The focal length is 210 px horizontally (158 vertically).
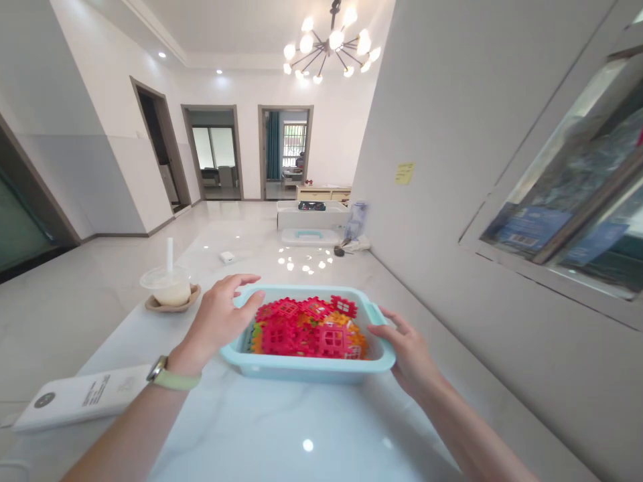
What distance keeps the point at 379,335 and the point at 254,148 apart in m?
4.107

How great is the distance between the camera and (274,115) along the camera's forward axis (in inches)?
219.00

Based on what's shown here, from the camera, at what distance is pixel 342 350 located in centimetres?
31.5

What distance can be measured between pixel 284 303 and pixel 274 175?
7.817 metres

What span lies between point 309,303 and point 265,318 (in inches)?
3.58

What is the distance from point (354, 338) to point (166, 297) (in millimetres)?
401

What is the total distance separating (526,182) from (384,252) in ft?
1.388

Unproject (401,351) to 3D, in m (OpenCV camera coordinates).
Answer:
(0.099, 0.188, 0.299)

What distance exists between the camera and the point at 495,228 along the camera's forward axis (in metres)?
0.459

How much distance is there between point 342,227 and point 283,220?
0.954ft

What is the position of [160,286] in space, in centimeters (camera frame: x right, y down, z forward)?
(-35.6, 13.4, 39.7)

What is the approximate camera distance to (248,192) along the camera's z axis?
14.078 ft

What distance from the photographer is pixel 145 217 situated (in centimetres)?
204.9

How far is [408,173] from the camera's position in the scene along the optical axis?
0.656 metres

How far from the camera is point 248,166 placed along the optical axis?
3900 mm

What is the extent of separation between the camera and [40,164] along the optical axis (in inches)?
52.75

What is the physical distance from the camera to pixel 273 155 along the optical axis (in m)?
6.639

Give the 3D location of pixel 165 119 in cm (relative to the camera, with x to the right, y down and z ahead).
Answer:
(-220.8, -229.8, 253.1)
